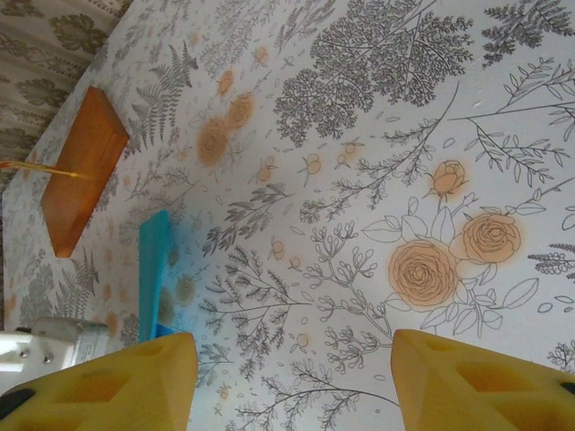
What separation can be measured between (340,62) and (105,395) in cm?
24.3

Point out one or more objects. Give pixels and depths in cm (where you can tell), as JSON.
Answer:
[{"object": "block", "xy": [81, 171], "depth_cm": 46.3}, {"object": "paper", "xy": [153, 260]}]

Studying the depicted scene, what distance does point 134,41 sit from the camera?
0.444 metres

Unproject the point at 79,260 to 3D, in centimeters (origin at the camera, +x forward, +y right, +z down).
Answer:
(47.9, -29.0, 6.3)

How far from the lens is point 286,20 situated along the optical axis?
28.6 centimetres

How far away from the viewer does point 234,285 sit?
0.293 m

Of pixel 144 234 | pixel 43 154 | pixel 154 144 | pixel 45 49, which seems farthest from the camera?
pixel 43 154

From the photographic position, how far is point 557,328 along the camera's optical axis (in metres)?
0.162

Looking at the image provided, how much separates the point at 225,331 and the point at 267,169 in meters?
0.141

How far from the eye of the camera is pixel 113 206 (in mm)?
434

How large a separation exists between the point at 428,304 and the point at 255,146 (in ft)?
0.589

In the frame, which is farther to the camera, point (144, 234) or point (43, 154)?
point (43, 154)

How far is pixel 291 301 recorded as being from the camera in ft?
0.841

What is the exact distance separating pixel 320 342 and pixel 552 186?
163mm

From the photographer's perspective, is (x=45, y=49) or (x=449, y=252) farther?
(x=45, y=49)

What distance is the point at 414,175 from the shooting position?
0.689 feet

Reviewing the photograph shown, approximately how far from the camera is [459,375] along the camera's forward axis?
0.219 feet

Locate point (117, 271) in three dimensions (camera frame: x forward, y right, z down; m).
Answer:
(0.413, -0.205, 0.067)
